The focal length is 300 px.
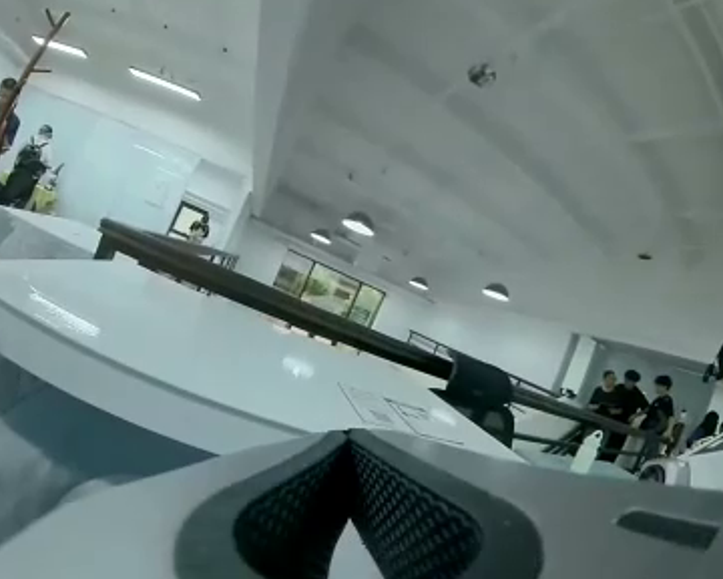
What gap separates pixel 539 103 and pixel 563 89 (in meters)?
0.299

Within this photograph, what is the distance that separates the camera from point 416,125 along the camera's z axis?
137.59 inches

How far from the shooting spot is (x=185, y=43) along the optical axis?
2.967 meters

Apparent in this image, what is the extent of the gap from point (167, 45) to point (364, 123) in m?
2.996

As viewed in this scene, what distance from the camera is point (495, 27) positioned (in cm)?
190.1

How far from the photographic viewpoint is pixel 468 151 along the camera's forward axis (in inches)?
140.98

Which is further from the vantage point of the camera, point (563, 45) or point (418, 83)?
point (418, 83)

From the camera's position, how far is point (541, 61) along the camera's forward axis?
201.5 cm

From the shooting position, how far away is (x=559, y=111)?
7.935ft

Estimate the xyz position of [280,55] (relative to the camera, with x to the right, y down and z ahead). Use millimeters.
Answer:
(-425, -1280, 1374)

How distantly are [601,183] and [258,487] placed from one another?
430.9 centimetres

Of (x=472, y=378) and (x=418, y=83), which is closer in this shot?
(x=472, y=378)

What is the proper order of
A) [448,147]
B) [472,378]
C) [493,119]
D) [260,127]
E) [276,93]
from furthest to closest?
[448,147], [493,119], [260,127], [276,93], [472,378]

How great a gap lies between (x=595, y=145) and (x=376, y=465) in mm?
3789

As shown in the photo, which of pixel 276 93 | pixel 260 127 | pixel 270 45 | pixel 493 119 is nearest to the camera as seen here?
pixel 270 45

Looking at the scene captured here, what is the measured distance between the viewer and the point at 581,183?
318.0cm

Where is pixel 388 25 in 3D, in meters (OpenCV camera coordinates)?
(0.283, -2.408, 2.255)

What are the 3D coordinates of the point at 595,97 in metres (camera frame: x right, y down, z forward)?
(2.091, -1.677, 2.068)

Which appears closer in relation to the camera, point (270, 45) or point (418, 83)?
point (270, 45)

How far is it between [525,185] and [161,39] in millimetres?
5320

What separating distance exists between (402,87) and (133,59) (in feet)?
13.477

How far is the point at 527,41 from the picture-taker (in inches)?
74.67

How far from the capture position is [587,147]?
264.5cm
